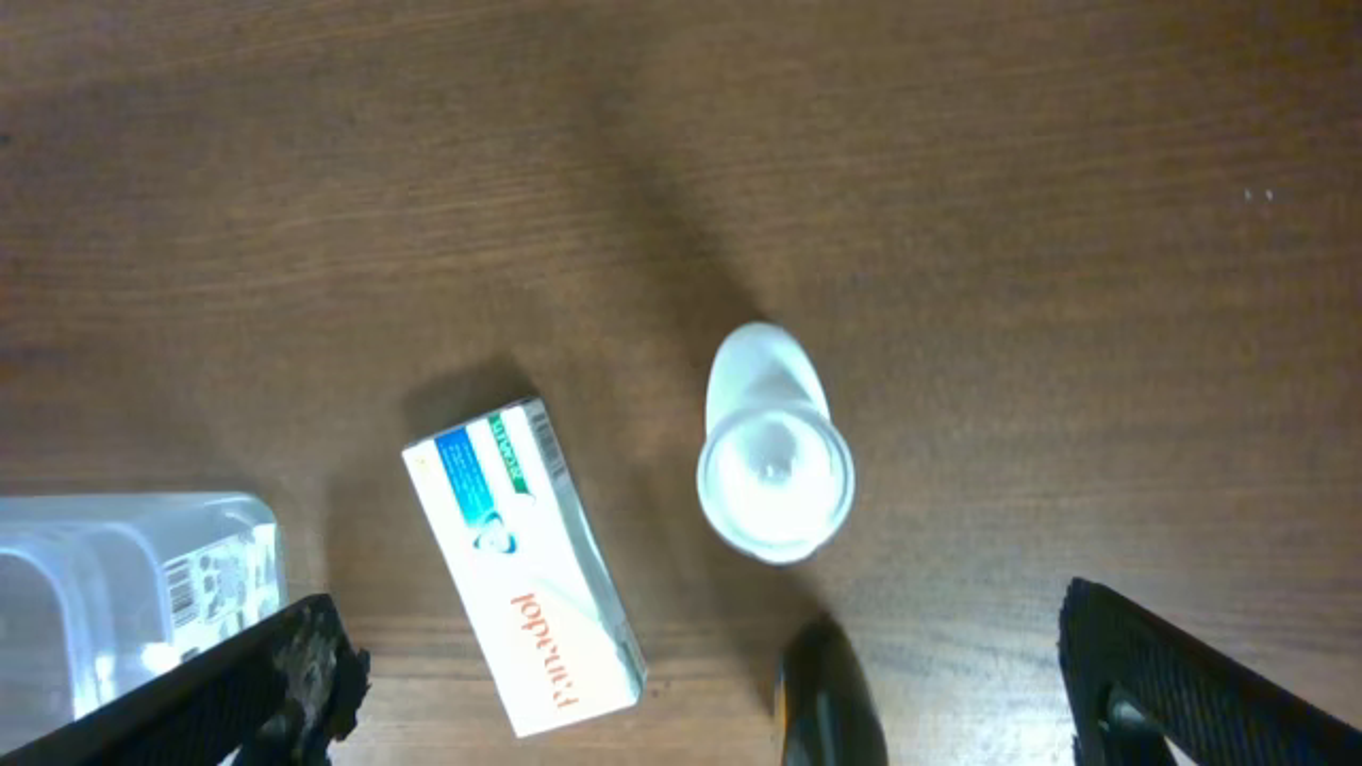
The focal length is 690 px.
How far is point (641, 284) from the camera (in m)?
0.27
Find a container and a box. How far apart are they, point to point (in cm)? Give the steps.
Container: pixel (139, 573), depth ≈ 22.3 cm
Box: pixel (490, 469), depth ≈ 25.7 cm
Difference across the image ≈ 11.0 cm
Depth difference = 25.7 − 22.3 = 3.4 cm
Total distance = √(difference across the image² + depth difference²) = √(11.0² + 3.4²) = 11.5 cm
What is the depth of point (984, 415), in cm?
26.2
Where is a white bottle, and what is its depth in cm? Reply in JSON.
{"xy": [773, 475], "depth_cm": 14.4}
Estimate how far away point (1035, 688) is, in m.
0.27
